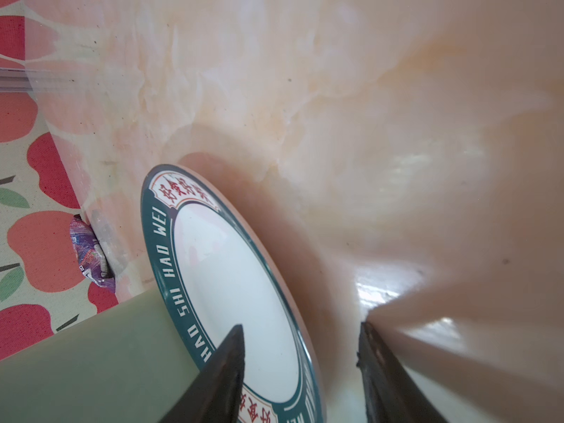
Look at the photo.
Where along the depth axis is the spot at (365, 63), counting from the camera?
Answer:
6.6 centimeters
Is the spot at (236, 343) farther from the camera than the spot at (502, 260), or is it the other way around?
Answer:
The spot at (236, 343)
is the spot at (190, 279) further away than 10 centimeters from cam
Answer yes or no.
Answer:
Yes
Depth estimate for the spot at (481, 342), please.
Answer:
6.6 centimeters
i need the depth for the spot at (417, 399)
Answer:
6.1 centimeters
the depth at the spot at (480, 254)?
Answer:
6.0 centimeters
